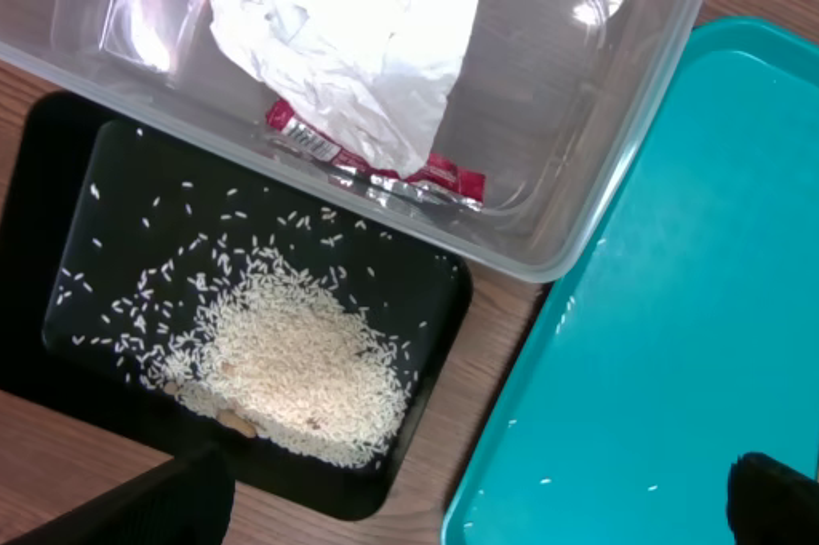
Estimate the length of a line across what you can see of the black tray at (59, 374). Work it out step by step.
Real size ≈ 27.7 cm
Opposite edges: (0, 226), (424, 406)
Size in pixels = √((424 - 0)² + (406 - 226)²) = 461 px
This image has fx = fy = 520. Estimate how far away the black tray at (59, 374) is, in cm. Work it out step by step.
Depth = focal length × real size / size in pixels = 520 × 27.7 / 461 = 31.2 cm
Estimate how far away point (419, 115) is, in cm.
28.8
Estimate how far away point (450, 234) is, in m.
0.239
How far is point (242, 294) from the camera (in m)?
0.340
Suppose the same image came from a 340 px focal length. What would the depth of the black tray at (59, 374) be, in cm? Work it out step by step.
Depth = focal length × real size / size in pixels = 340 × 27.7 / 461 = 20.4 cm
